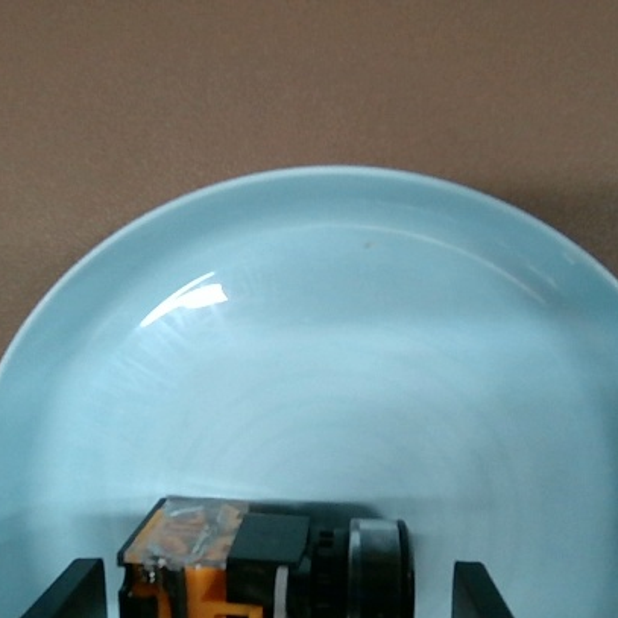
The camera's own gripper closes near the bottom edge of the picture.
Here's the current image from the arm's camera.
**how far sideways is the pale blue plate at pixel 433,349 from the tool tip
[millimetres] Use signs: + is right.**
+39

